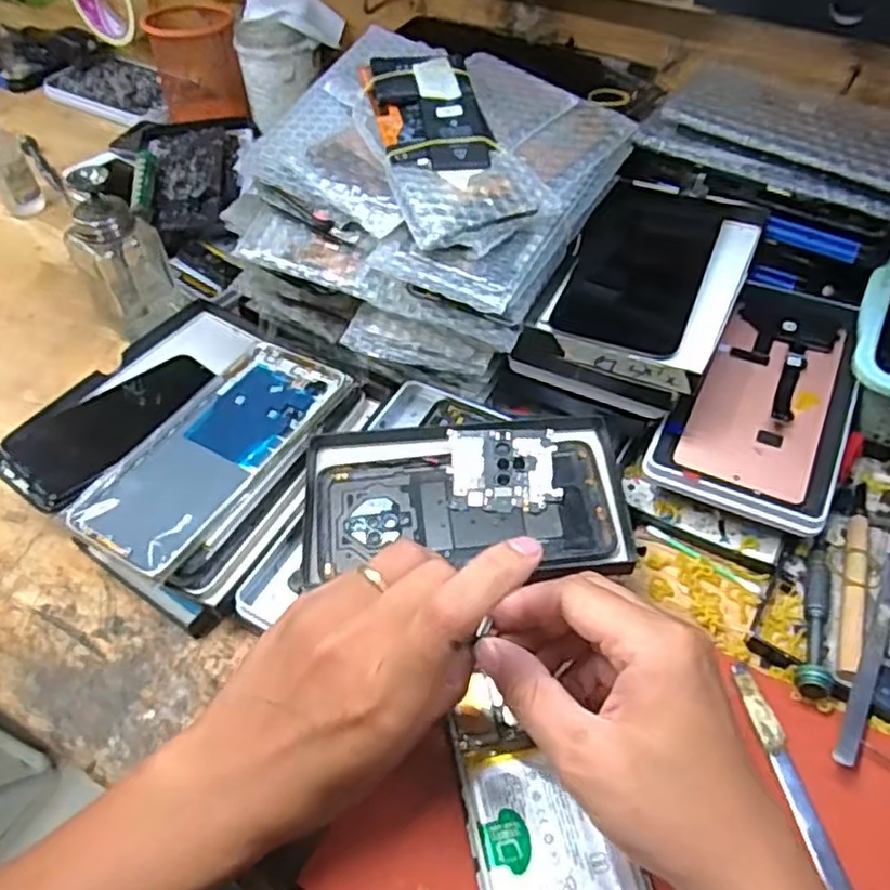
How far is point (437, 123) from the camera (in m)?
0.432
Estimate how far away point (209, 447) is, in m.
0.439
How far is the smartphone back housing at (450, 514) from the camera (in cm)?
41.6
